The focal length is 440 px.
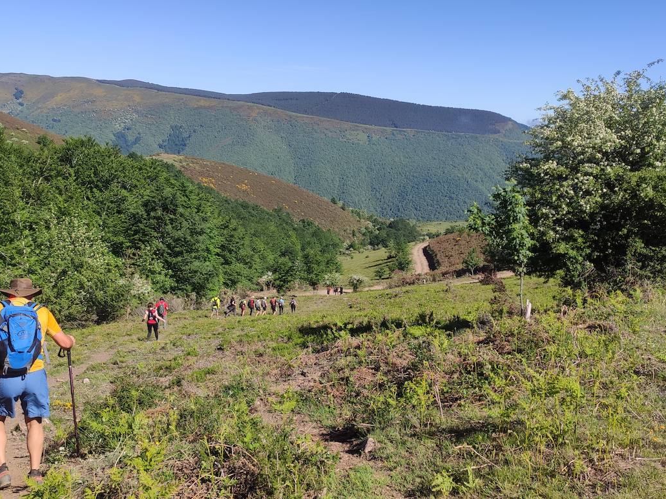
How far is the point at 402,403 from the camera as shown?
7007 millimetres

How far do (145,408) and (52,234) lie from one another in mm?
29030

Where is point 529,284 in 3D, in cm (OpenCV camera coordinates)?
(1719, 307, 3883)

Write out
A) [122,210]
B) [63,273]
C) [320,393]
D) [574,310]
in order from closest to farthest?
[320,393] → [574,310] → [63,273] → [122,210]

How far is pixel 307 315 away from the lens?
77.8 feet

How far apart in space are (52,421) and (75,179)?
46089mm

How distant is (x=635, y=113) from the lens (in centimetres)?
1500

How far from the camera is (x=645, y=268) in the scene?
13.5m

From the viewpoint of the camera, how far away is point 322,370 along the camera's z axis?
961 cm

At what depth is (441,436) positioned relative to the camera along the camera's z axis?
5.90 metres

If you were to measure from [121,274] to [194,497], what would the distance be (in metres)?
36.4

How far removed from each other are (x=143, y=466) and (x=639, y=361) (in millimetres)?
7219

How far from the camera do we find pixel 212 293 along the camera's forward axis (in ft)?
139

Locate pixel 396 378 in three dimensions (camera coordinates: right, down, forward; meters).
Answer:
(1.16, 2.38, 8.13)

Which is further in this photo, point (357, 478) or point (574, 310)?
point (574, 310)

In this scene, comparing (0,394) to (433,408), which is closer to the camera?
(0,394)

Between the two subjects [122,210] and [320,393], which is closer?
[320,393]

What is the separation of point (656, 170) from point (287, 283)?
55.3m

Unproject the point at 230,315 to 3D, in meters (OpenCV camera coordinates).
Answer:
(-6.73, 4.34, 28.90)

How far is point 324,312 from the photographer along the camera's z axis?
2832 cm

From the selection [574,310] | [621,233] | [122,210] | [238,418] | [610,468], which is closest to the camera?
[610,468]

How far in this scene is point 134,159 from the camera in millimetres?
70683

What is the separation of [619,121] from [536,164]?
9.39 ft
